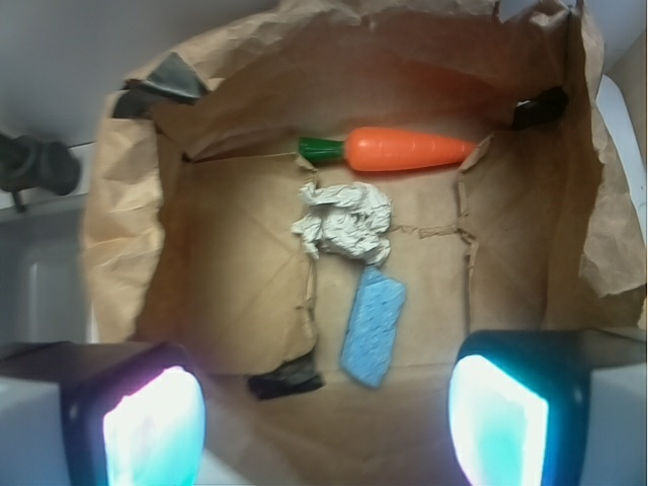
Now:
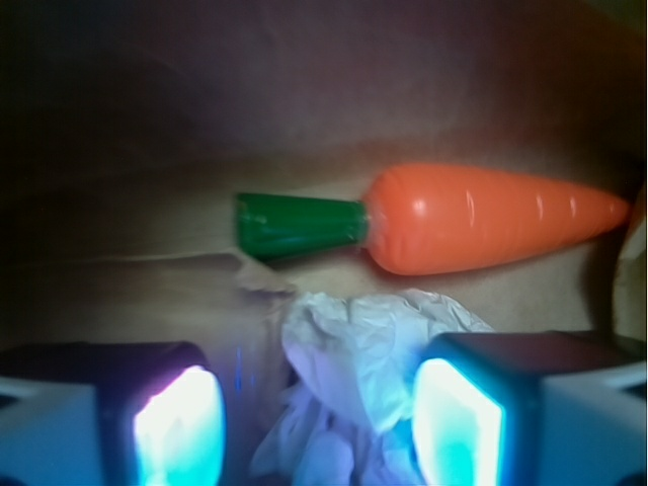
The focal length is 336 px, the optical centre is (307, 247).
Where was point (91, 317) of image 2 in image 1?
[248, 178]
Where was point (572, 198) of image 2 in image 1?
[433, 142]
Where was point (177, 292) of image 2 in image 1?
[277, 171]
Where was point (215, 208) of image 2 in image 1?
[292, 142]
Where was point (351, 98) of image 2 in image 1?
[344, 101]
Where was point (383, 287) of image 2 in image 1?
[355, 177]
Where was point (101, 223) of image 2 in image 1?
[253, 146]
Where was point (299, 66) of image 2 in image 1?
[322, 92]
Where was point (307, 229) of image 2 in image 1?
[321, 149]
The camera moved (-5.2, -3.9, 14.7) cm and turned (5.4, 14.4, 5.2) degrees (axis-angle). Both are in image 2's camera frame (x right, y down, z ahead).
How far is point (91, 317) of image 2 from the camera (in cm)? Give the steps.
Match in image 1: (248, 178)
Lens distortion: too large to triangulate
Depth ~ 8.1 cm
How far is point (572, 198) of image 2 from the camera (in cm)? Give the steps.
Match in image 1: (433, 142)
Lens distortion: too large to triangulate
Depth ~ 8.6 cm
